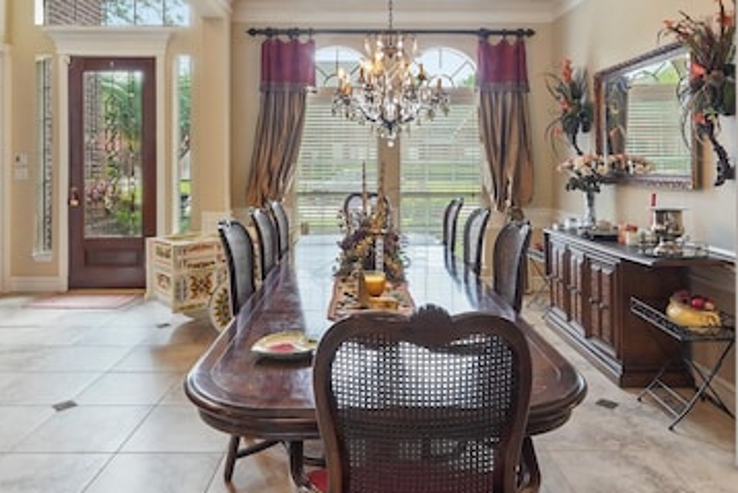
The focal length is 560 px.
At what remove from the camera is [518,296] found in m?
2.67

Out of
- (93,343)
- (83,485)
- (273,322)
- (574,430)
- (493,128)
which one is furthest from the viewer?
(493,128)

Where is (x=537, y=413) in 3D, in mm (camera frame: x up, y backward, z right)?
(-384, -1381, 398)

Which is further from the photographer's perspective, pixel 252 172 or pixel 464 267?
pixel 252 172

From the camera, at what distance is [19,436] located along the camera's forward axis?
2.98 m

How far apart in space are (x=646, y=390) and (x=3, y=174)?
6142 mm

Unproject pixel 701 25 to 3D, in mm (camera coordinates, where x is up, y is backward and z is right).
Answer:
(1244, -2978, 1875)

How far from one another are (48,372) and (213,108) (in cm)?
278

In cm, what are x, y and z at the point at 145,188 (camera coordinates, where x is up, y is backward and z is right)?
(64, -598, -237)

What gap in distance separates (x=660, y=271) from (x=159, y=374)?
3.20 m

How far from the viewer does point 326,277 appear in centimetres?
297

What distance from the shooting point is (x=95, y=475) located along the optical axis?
261 cm

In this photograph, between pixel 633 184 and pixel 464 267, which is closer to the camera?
pixel 464 267

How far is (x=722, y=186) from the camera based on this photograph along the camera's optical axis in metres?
3.16

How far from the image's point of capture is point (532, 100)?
19.0ft

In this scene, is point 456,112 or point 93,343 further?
point 456,112

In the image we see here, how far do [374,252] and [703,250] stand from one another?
6.53ft

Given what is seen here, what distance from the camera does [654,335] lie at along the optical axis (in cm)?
347

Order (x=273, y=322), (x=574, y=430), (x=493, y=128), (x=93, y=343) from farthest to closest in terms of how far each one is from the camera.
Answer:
(x=493, y=128) → (x=93, y=343) → (x=574, y=430) → (x=273, y=322)

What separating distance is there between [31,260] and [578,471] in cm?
569

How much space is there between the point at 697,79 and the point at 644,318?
1.41 metres

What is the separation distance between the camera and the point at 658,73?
146 inches

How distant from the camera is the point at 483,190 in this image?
5972 mm
